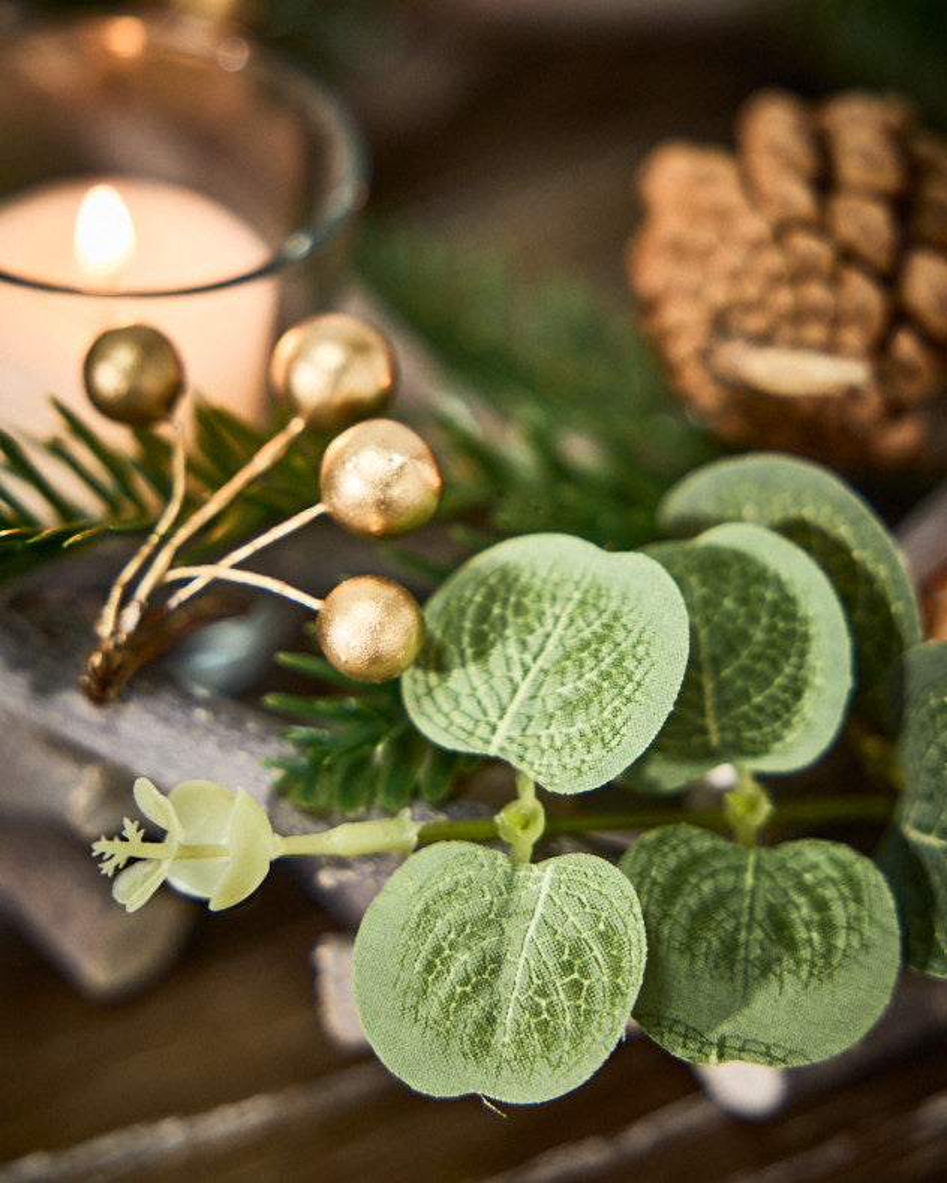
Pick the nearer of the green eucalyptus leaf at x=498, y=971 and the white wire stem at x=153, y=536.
I'd say the green eucalyptus leaf.
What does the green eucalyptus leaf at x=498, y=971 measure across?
My estimate is 3.0 cm.
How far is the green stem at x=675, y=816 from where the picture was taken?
I'd say 19.2 cm.
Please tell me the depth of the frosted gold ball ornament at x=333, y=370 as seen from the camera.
Maybe 20.0 cm.
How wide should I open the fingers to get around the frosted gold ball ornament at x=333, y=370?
1.5 cm or so.
